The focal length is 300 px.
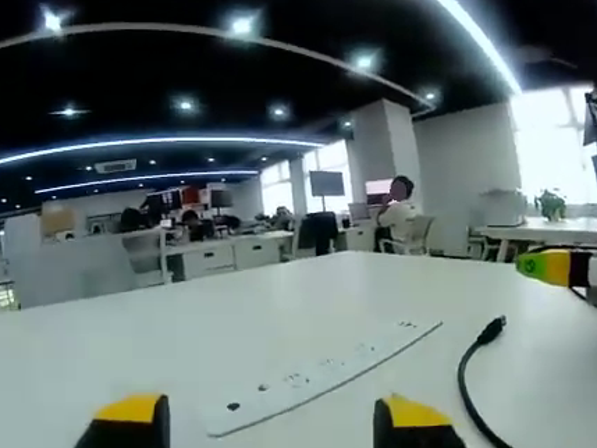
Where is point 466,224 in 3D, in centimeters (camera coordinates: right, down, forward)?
(284.1, -6.1, 436.6)

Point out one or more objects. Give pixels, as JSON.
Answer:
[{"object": "white desk", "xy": [6, 373]}]

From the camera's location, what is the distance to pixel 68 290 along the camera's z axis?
65.6 cm

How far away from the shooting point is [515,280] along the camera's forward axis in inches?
17.99

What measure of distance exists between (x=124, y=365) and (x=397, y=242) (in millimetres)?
2937

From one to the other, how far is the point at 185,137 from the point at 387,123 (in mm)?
3123

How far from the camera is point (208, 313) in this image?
1.467 ft

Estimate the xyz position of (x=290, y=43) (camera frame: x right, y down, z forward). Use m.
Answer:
(-0.030, -1.822, 2.561)

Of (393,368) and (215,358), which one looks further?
(215,358)

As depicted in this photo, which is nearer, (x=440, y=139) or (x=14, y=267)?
(x=14, y=267)

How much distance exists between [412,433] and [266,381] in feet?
0.62

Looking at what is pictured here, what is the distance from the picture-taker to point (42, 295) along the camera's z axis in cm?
57.0

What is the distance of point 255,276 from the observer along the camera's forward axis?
742 mm

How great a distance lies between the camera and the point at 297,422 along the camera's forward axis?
0.17 m

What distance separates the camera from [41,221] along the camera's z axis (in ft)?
4.82

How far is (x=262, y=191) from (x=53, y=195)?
4.13m

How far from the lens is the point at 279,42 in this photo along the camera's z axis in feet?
8.12
